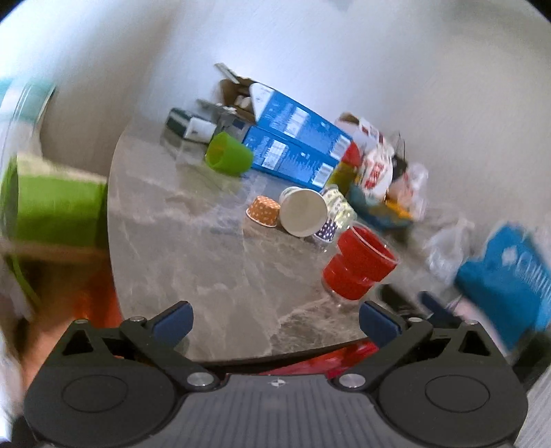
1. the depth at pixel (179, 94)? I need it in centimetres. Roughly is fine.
65 centimeters
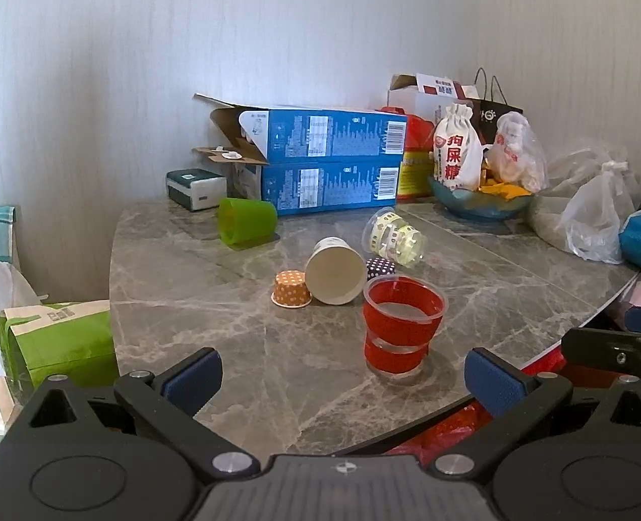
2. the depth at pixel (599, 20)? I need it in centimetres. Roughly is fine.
69 centimeters
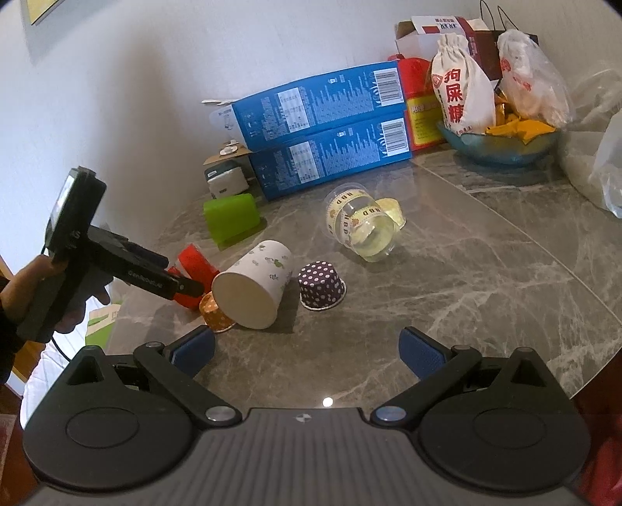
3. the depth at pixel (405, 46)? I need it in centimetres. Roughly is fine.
59 centimeters
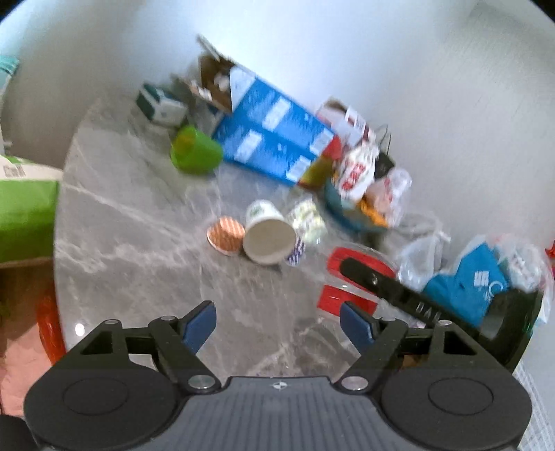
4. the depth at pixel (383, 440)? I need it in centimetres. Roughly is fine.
4 centimeters
